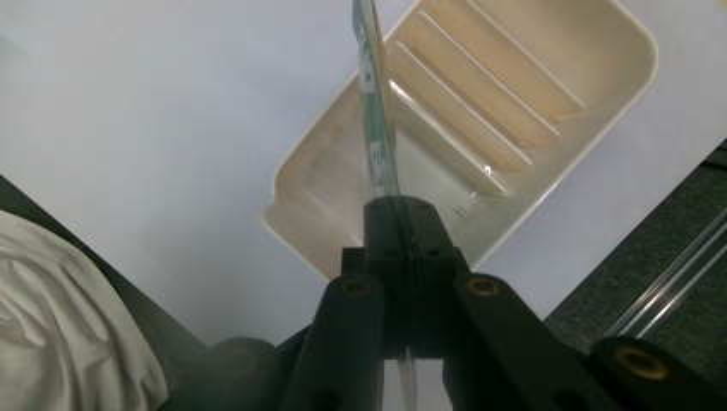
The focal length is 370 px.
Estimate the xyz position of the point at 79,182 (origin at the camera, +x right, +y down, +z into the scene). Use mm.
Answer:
(-261, -21, 340)

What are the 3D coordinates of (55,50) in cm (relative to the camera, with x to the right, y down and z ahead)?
(-27.0, -13.6, 32.5)

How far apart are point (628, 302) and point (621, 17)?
1.033 meters

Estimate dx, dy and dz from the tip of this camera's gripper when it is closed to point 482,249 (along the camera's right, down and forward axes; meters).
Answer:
(0.068, 0.022, 0.128)

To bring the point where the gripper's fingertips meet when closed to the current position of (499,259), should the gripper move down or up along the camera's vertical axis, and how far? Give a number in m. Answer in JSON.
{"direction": "down", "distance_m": 0.041}

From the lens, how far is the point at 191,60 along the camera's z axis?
318mm

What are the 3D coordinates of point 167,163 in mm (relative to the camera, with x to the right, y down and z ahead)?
(-175, -37, 332)

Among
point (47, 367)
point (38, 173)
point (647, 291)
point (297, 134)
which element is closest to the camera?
point (297, 134)

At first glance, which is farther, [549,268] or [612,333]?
[612,333]

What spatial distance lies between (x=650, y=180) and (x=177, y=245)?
16.33 inches

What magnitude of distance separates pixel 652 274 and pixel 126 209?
46.91 inches

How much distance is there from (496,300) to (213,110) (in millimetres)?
314

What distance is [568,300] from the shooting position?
1.010 metres

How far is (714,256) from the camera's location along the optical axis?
963mm

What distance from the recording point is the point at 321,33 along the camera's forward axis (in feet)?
1.007

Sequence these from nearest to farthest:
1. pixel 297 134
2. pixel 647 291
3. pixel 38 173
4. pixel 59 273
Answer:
pixel 297 134 < pixel 38 173 < pixel 59 273 < pixel 647 291

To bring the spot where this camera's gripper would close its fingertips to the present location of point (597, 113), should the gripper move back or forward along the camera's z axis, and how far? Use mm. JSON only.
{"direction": "forward", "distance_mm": 123}

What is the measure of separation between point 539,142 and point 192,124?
0.286 meters

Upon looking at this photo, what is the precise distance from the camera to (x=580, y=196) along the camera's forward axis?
311mm

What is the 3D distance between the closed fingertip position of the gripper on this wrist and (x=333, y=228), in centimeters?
21.3

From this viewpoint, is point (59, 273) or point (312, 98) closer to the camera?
point (312, 98)

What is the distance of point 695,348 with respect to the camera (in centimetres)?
100.3

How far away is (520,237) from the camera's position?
1.045 feet

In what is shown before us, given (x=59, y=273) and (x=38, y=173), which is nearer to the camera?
(x=38, y=173)

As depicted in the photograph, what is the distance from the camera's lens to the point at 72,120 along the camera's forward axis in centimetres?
33.3

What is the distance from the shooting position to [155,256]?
1.135ft

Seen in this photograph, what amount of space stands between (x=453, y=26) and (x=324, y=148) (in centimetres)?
13.7
